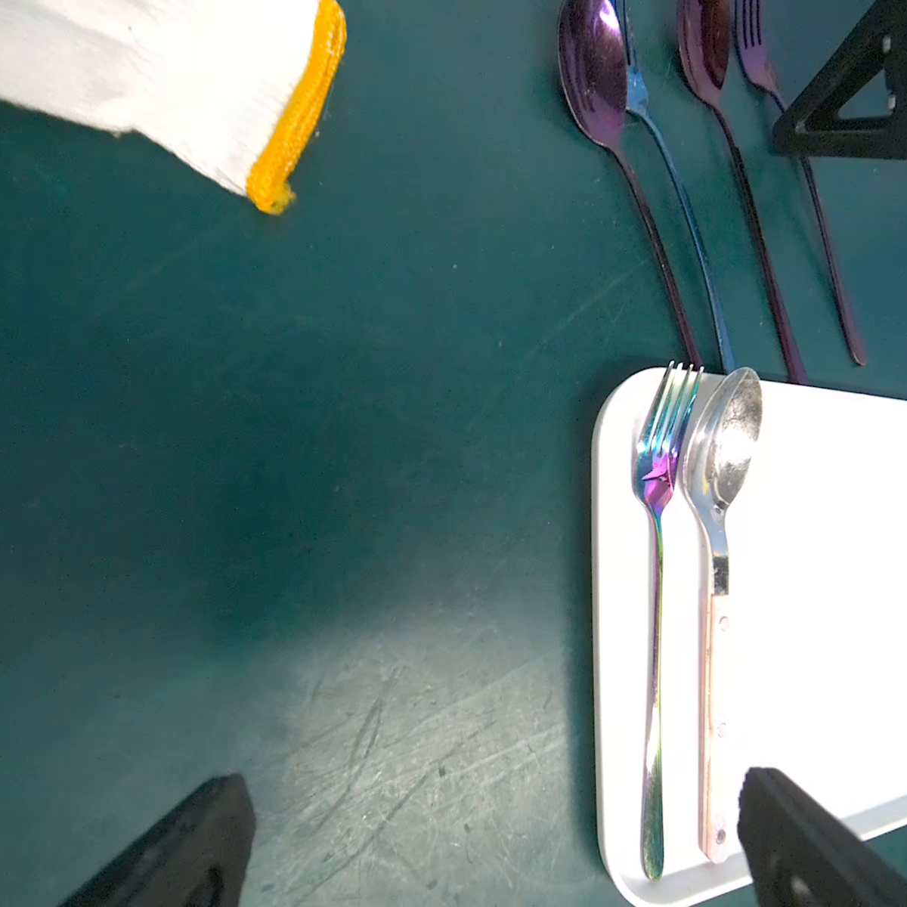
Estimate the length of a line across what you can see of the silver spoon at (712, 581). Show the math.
True size: about 19.3 cm
Edges: (699, 828), (724, 378)
Apparent size = sqrt((724 - 699)^2 + (828 - 378)^2) = 451 px
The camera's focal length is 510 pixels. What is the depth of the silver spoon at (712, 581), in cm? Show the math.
Distance from the camera = focal length * true size / apparent size = 510 * 19.3 / 451 = 21.8 cm
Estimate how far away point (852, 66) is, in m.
0.230
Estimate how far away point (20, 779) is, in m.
0.147
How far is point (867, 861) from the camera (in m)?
0.067
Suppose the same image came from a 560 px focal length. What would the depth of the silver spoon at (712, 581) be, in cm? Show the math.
Distance from the camera = focal length * true size / apparent size = 560 * 19.3 / 451 = 24.0 cm
